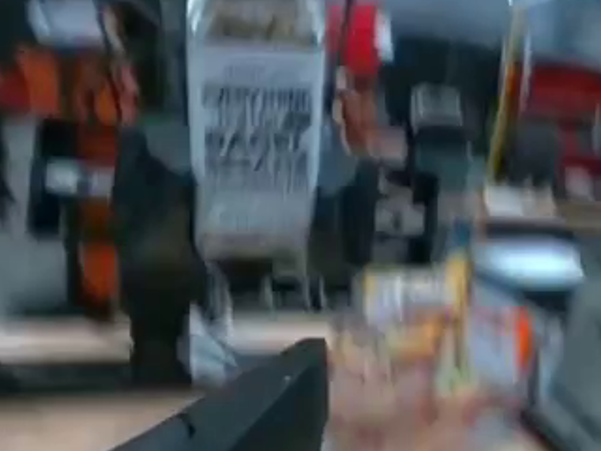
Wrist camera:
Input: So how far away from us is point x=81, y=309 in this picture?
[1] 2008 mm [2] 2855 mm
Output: 2
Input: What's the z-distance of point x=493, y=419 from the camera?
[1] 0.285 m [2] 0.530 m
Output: 2
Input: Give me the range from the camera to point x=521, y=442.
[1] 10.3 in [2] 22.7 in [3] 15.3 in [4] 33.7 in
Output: 2
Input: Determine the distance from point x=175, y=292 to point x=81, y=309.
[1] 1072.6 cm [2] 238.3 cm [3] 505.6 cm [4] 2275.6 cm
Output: 2
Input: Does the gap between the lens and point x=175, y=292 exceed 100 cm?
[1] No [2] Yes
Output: 1
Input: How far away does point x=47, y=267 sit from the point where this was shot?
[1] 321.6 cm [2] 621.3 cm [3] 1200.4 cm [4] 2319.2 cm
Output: 1
